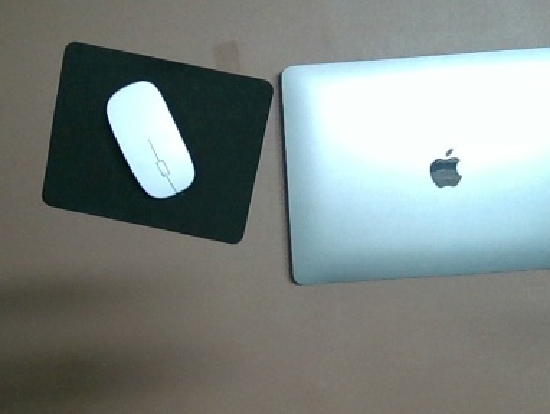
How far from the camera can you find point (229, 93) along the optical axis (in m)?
0.55

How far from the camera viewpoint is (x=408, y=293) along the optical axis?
0.57 meters

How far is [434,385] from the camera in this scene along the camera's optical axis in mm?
574

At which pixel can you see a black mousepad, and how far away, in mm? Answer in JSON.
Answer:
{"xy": [219, 183], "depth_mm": 551}

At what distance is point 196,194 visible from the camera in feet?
1.81

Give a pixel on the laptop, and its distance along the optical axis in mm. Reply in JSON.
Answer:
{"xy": [442, 165], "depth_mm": 553}

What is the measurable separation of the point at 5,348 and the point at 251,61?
0.39 metres

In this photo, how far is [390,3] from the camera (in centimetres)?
54.7

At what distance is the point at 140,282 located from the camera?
555 millimetres

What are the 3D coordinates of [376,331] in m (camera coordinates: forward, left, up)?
(0.568, -0.103, -0.127)

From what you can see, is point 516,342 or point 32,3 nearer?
point 32,3

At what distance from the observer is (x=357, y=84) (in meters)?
0.55

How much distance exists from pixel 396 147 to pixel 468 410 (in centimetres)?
28.1

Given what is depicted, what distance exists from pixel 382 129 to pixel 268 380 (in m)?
0.28

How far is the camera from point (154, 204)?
0.55 m

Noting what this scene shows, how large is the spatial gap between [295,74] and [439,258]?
8.95 inches

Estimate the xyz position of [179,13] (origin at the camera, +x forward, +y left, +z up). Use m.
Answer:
(0.540, 0.092, 0.182)

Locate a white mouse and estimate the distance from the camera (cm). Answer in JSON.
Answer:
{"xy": [151, 140], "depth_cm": 52.4}
